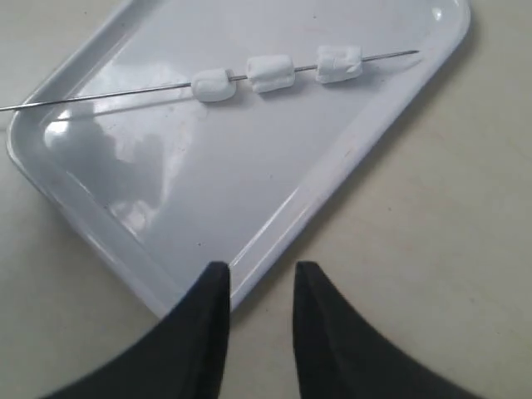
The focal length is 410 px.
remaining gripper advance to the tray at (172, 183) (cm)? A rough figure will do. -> 13
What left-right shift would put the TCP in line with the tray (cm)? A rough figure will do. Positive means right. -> -5
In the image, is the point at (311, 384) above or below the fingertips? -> below
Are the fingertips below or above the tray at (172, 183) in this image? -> below
